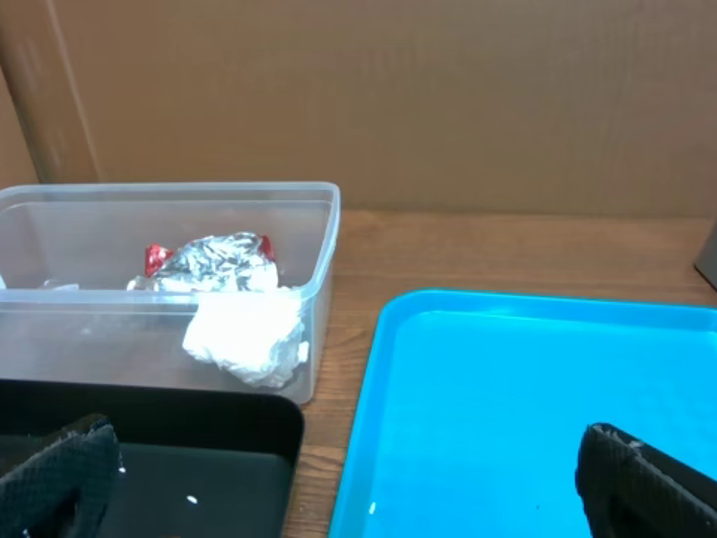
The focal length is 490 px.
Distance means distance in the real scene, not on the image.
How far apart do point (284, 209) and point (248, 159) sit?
0.236m

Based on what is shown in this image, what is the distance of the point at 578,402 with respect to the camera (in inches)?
12.76

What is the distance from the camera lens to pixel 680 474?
0.234 ft

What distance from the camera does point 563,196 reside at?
59.2 centimetres

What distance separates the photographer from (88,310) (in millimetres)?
281

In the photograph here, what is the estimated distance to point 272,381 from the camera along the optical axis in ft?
1.020

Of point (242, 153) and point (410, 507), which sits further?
point (242, 153)

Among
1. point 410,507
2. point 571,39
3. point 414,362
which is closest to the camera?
point 410,507

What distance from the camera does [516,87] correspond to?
540 mm

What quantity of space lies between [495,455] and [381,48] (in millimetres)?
441

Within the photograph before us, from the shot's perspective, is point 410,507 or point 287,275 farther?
point 287,275

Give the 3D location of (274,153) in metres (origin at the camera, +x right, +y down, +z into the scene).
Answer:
(-0.108, -0.148, 0.621)

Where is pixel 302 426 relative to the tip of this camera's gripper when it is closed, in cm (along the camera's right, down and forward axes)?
(-2.8, 5.3, 17.2)

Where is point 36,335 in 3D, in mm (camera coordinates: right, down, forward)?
(-199, 41, 294)

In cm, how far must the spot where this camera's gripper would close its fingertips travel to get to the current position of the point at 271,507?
19.7

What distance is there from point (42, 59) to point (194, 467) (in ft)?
1.984

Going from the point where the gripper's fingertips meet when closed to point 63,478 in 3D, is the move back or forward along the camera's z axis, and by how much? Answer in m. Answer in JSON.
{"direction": "back", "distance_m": 0.018}

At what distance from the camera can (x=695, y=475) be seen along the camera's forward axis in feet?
0.235

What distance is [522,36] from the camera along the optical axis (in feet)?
1.693

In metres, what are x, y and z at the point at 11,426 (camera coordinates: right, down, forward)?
(-0.224, 0.102, 0.306)

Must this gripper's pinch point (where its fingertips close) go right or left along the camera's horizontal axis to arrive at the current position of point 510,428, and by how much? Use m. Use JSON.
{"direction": "right", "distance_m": 0.098}

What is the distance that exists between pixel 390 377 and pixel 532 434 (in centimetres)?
10.1

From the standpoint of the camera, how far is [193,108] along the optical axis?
613mm

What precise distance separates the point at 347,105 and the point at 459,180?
16.3 centimetres

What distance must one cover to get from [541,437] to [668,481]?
250 millimetres

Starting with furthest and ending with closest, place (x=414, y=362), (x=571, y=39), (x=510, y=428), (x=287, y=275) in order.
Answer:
(x=571, y=39)
(x=287, y=275)
(x=414, y=362)
(x=510, y=428)

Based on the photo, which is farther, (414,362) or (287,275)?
(287,275)
